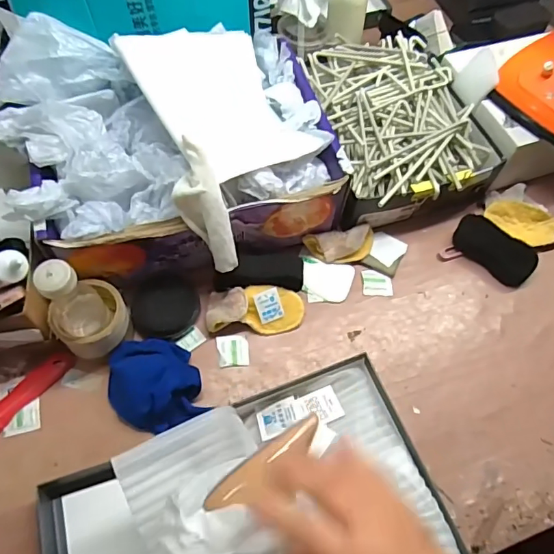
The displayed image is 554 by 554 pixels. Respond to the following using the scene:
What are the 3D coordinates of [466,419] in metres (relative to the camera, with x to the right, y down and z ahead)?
(0.250, 0.189, 0.628)

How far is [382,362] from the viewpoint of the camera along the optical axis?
26.05 inches

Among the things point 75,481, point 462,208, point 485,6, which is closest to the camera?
point 75,481

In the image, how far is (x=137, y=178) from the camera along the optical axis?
0.60 metres

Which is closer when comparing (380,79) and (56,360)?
(56,360)

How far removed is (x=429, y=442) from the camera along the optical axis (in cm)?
60.9

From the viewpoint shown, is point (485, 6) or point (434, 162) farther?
point (485, 6)

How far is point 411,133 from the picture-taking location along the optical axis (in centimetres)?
73.8

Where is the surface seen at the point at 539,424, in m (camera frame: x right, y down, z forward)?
(0.344, 0.193, 0.621)

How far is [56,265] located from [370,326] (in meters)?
0.42

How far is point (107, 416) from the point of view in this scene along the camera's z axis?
620mm

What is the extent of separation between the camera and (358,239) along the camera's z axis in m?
0.71

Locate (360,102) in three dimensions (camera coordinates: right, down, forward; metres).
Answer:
(0.125, -0.263, 0.715)

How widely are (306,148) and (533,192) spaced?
437 mm

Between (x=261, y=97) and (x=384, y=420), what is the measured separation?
47.4cm

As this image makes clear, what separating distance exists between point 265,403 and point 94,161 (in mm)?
353

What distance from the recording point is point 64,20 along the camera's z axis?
639 mm

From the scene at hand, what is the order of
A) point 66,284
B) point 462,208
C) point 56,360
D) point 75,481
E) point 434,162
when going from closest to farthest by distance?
point 66,284 → point 75,481 → point 56,360 → point 434,162 → point 462,208

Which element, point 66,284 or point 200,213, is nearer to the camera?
point 66,284

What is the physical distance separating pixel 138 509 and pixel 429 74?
755 millimetres

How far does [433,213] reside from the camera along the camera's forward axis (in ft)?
2.69

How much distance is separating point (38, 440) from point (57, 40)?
0.52 m

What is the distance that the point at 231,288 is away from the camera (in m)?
0.67
